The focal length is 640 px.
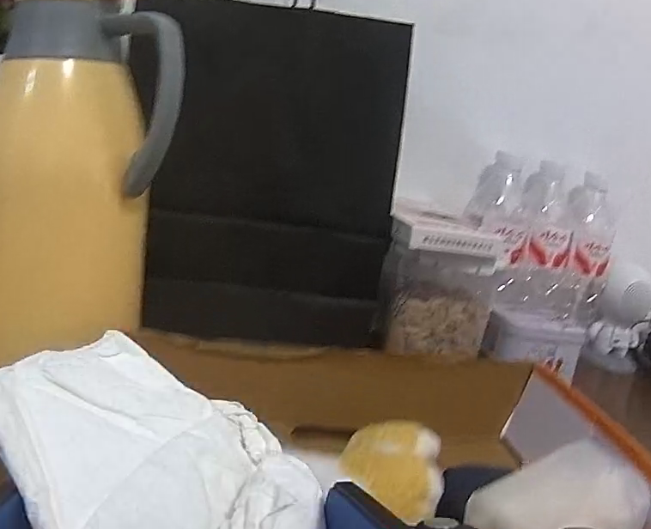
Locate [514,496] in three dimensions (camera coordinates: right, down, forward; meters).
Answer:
(0.097, 0.108, 0.290)

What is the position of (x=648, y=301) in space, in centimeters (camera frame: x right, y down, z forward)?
(41.4, 3.5, 74.0)

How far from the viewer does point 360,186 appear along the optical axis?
583 millimetres

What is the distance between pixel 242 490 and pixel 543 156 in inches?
27.29

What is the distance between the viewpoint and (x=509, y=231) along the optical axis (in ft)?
2.285

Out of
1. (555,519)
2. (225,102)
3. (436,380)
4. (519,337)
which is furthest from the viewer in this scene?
(519,337)

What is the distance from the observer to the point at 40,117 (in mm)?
385

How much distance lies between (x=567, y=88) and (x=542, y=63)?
4.5 centimetres

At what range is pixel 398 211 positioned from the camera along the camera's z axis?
62.1 cm

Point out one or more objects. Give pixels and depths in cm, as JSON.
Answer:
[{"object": "crumpled white tissue wad", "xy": [176, 501], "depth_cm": 12.7}]

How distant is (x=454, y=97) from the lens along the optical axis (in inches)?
27.67

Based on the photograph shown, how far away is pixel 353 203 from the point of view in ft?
1.923

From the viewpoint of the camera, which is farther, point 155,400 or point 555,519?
point 555,519

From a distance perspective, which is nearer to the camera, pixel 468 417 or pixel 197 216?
pixel 468 417

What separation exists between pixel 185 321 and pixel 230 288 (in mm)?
52

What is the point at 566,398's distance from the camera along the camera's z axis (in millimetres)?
441

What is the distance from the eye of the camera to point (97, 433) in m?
0.134

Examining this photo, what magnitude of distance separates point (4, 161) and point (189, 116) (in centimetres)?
20.1
